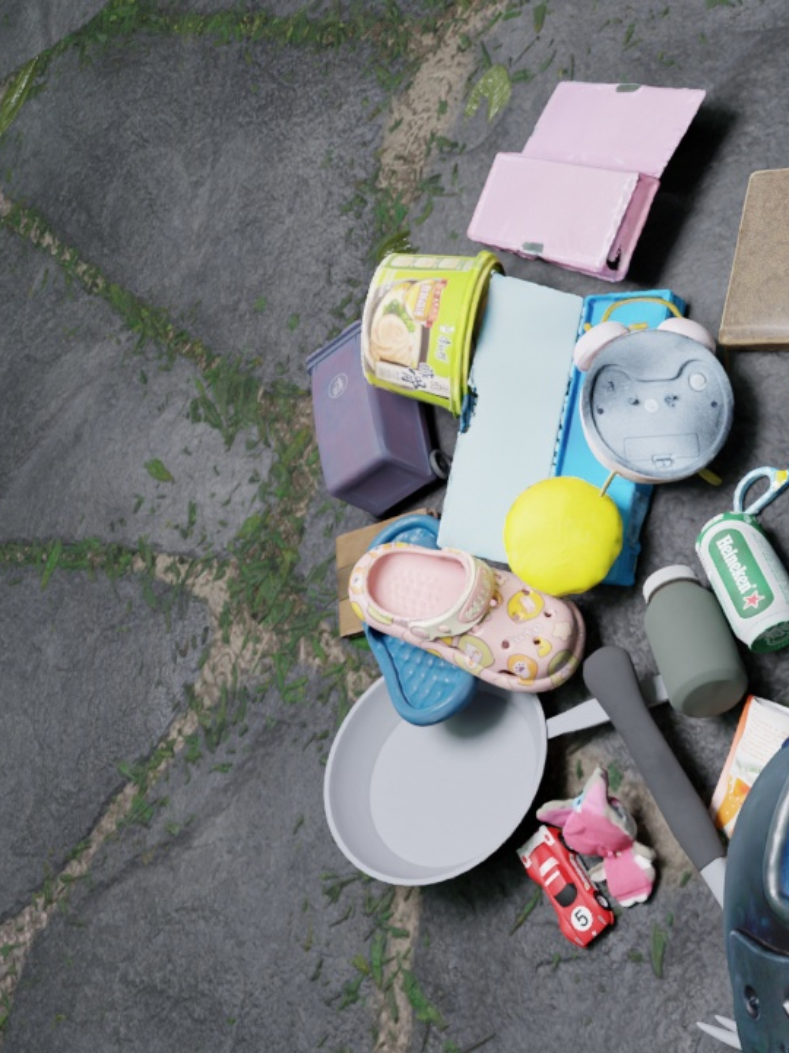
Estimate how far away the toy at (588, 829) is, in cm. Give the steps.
Edge pixels: (571, 798), (643, 903)
Real size ≈ 9.5 cm
Size in pixels = √((643 - 571)² + (903 - 798)²) = 127 px
Focal length ≈ 1340 px
Distance = focal length × real size / size in pixels = 1340 × 9.5 / 127 = 100.2 cm
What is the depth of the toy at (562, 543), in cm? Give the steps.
Edge pixels: (561, 475), (561, 597)
Real size ≈ 9.4 cm
Size in pixels = 597 - 475 = 122 px
Distance = focal length × real size / size in pixels = 1340 × 9.4 / 122 = 103.2 cm
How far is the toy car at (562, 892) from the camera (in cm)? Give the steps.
Edge pixels: (531, 836), (596, 938)
Real size ≈ 9.2 cm
Size in pixels = √((596 - 531)² + (938 - 836)²) = 121 px
Distance = focal length × real size / size in pixels = 1340 × 9.2 / 121 = 101.9 cm
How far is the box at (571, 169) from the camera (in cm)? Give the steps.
Edge pixels: (467, 236), (704, 91)
Real size ≈ 24.3 cm
Size in pixels = √((704 - 467)² + (236 - 91)²) = 278 px
Distance = focal length × real size / size in pixels = 1340 × 24.3 / 278 = 117.1 cm
